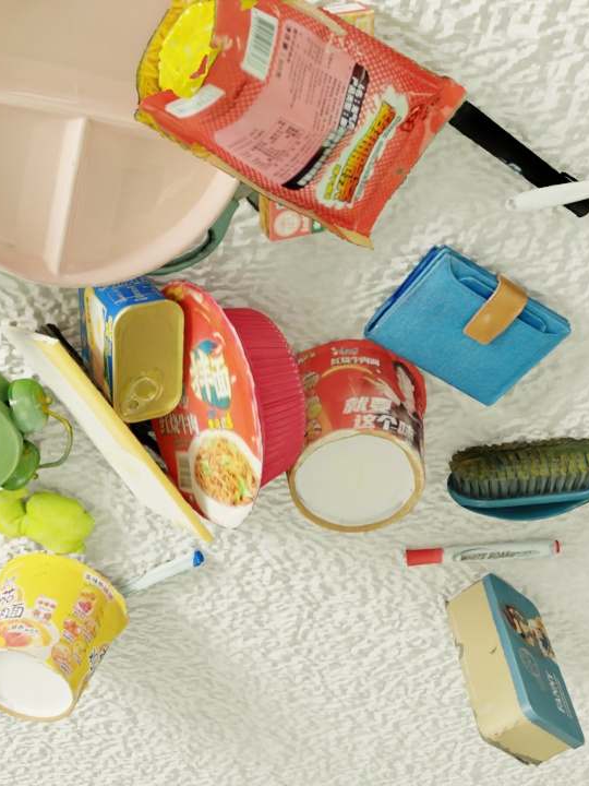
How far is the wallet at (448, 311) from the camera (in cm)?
80.5
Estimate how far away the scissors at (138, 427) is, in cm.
87.4
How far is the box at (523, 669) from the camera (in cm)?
94.5
